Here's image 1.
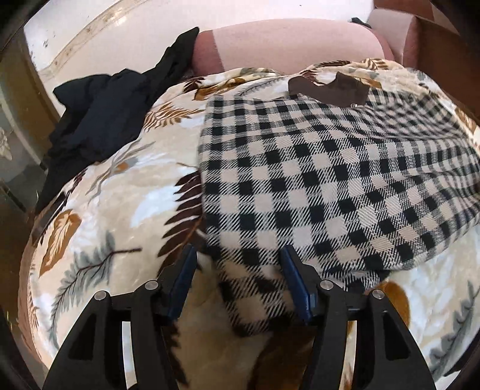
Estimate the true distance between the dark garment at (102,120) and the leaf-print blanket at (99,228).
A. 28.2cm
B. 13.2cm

A. 28.2cm

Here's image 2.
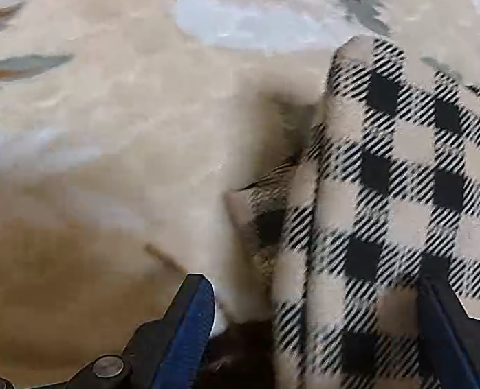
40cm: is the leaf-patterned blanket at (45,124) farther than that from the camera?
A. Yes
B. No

B. No

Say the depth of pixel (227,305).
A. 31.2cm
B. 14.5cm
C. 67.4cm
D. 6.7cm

B. 14.5cm

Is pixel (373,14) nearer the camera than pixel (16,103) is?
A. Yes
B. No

B. No

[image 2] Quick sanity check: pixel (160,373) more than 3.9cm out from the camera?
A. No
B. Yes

B. Yes

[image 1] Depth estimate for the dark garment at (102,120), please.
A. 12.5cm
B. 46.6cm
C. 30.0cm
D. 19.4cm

C. 30.0cm

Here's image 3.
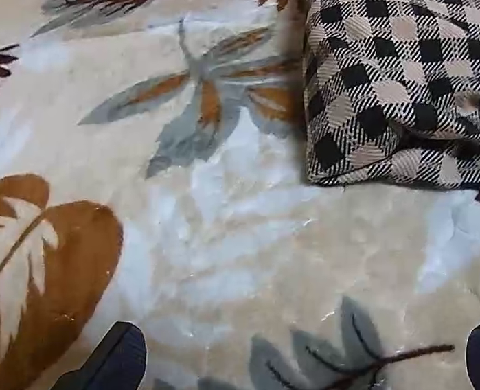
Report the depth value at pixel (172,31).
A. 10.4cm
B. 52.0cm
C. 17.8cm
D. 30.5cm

D. 30.5cm

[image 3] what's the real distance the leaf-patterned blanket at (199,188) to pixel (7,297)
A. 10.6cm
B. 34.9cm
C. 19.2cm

A. 10.6cm

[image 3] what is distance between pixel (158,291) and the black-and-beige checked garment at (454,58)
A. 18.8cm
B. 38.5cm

A. 18.8cm

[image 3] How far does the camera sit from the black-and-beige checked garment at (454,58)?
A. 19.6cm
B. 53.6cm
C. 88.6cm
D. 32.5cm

A. 19.6cm

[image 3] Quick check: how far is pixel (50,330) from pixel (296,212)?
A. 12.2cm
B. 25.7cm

A. 12.2cm

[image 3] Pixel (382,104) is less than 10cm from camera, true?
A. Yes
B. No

B. No

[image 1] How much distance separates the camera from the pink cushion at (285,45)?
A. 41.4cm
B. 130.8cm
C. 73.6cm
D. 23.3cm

A. 41.4cm

